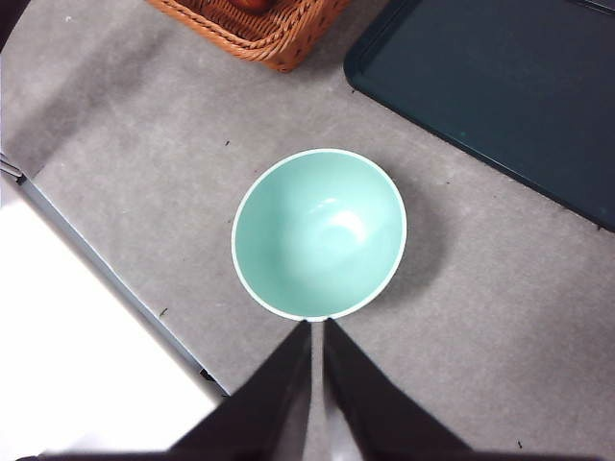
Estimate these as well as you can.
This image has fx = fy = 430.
The distance separating the dark tray at 500,86 and the bowl at 319,233 is roughly 18.1 cm.
The range from the camera to the dark tray at 500,86 is 33.8 cm.
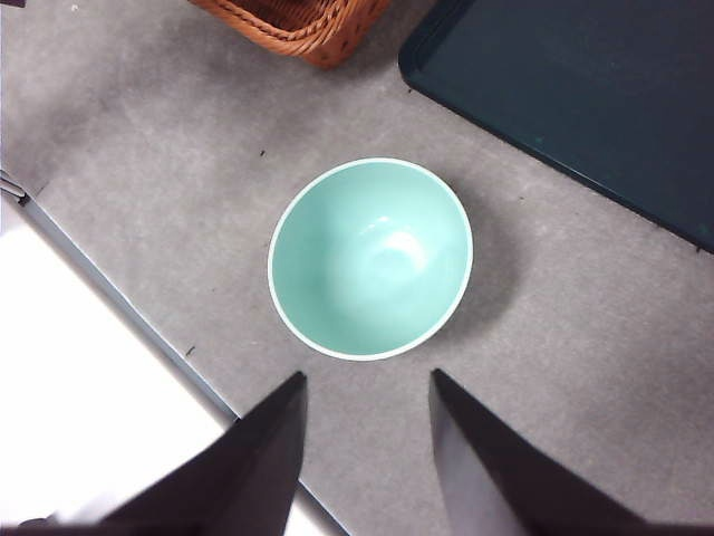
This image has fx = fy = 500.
The distance separating point 42,19 and the bowl at 370,257 is roughly 45.6 cm.
The range from the camera to the bowl at 370,257 is 34.1 cm.
